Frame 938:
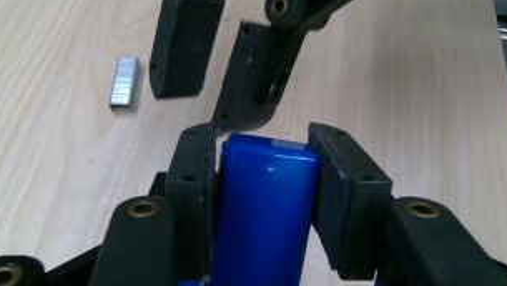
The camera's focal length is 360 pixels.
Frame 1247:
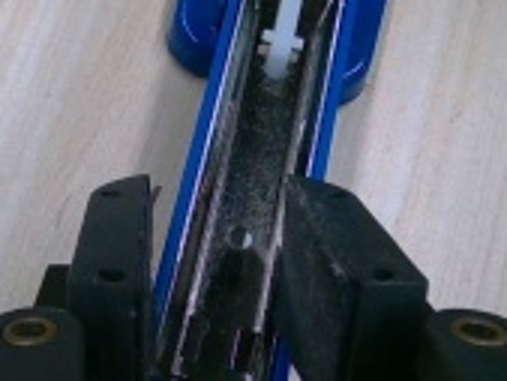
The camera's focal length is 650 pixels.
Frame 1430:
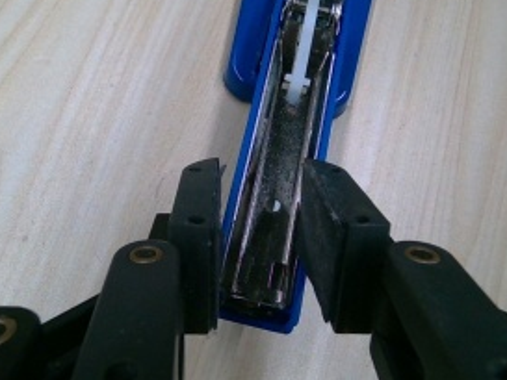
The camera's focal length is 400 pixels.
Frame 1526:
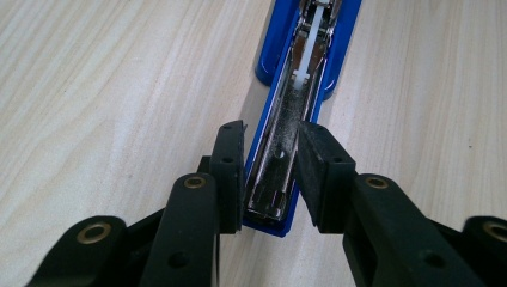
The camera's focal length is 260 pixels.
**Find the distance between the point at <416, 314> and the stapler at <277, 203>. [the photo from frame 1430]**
About 1.8 inches.

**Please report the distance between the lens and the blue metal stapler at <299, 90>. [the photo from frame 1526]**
The blue metal stapler at <299, 90> sits about 4.5 inches away.

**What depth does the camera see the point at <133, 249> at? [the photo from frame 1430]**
About 2.9 inches from the camera.

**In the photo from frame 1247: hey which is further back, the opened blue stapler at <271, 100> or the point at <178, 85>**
The point at <178, 85> is the more distant one.

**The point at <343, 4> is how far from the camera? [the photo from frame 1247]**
It's about 5.1 inches away.

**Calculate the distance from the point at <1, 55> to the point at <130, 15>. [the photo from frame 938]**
It's about 3.5 inches.

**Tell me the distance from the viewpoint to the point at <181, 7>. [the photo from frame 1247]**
6.1 inches.

